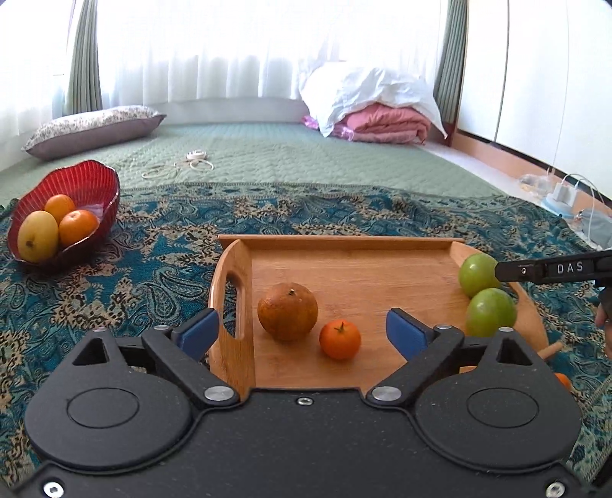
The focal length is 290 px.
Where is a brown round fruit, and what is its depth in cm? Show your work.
Pixel: (287, 312)
Opposite edges: (266, 292), (310, 330)
Span in the image = √((310 − 266)² + (330 − 292)²) = 58 px
Real span ≈ 4.9 cm
Distance = focal length × real span / span in the image = 290 × 4.9 / 58 = 24.5 cm
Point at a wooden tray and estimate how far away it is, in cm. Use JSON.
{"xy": [358, 277], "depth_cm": 34.1}
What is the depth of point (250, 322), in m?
0.260
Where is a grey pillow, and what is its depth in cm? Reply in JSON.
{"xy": [75, 133], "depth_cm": 83.5}
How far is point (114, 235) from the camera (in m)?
0.380
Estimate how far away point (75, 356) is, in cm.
6.4
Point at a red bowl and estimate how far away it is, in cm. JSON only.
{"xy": [92, 184], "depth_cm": 38.7}
